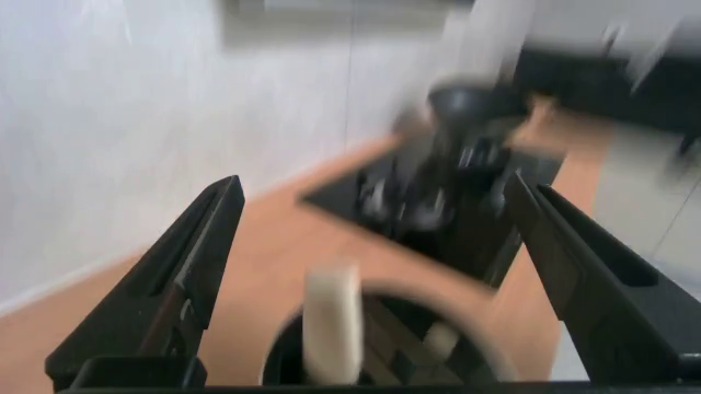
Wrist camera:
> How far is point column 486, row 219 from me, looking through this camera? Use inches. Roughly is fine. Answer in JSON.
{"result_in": 30}
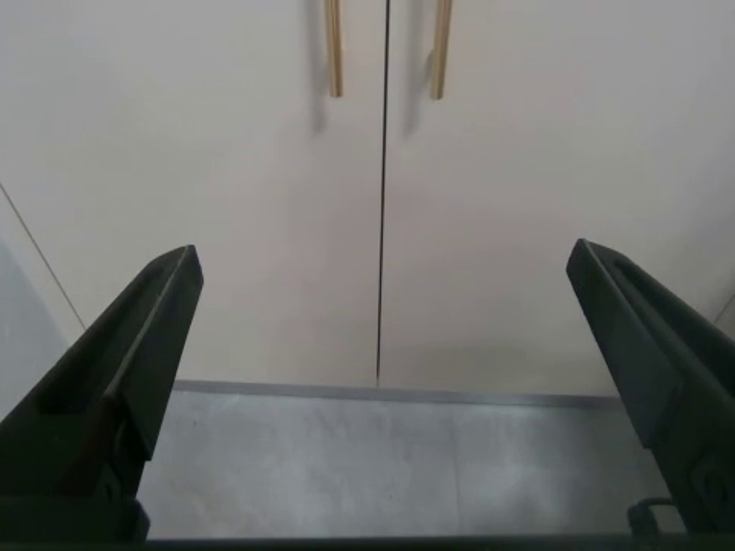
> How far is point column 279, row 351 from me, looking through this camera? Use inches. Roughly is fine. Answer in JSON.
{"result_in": 28}
